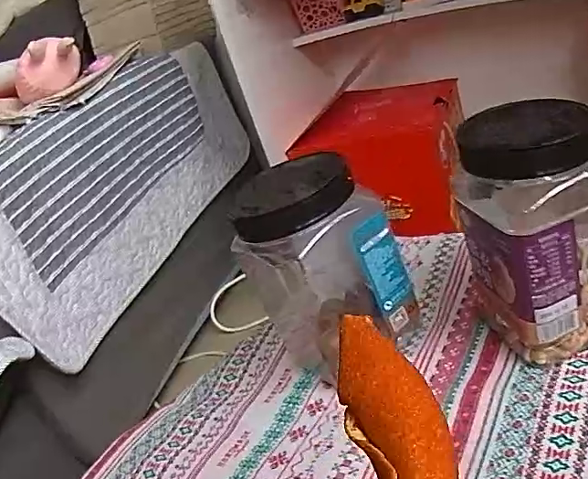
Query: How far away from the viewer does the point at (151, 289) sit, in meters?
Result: About 0.950 meters
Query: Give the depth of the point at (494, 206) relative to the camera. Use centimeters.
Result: About 32.9 centimeters
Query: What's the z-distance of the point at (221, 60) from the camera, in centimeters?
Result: About 121.6 centimeters
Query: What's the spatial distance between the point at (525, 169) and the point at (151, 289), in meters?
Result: About 0.756 meters
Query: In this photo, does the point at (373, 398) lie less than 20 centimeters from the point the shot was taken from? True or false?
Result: True
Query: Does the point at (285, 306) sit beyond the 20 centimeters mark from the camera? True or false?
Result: True
